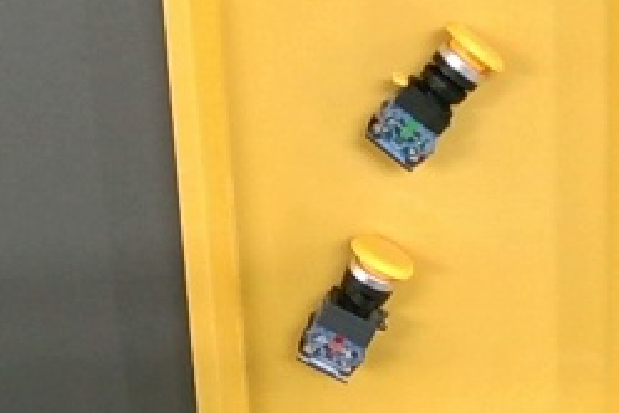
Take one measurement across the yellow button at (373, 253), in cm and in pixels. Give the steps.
Actual size ≈ 3.8 cm
Opposite edges: (350, 242), (410, 272)
Size in the image = √((410 − 350)² + (272 − 242)²) = 67 px
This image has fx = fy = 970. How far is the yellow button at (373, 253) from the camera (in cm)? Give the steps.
Distance from the camera = focal length × actual size ÷ size in the image = 970 × 3.8 ÷ 67 = 55.0 cm
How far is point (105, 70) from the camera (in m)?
0.553
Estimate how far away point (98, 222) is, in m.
0.569
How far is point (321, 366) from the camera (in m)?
0.549
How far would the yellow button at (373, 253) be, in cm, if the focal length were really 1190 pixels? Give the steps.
Distance from the camera = focal length × actual size ÷ size in the image = 1190 × 3.8 ÷ 67 = 67.5 cm
